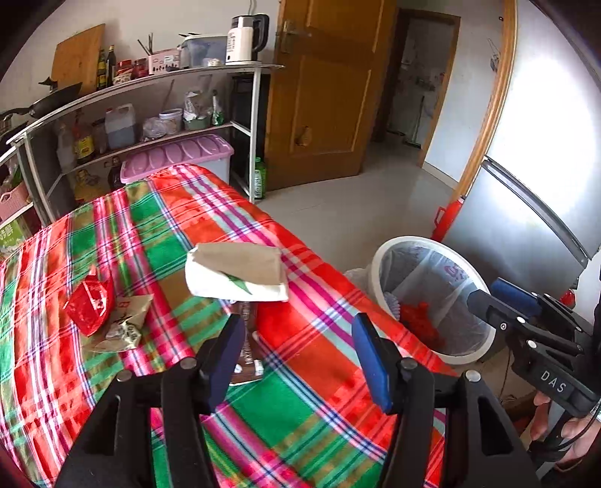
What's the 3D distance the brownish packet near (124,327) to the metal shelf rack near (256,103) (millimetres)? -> ~970 mm.
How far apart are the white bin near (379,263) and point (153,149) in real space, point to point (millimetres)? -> ~1163 mm.
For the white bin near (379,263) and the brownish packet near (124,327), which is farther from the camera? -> The white bin.
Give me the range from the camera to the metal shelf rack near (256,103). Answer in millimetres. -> ~804 mm.
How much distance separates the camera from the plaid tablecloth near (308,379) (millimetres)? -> ~158 mm.
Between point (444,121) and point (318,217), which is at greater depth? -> Point (444,121).
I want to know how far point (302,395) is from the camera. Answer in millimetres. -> ~148 mm.
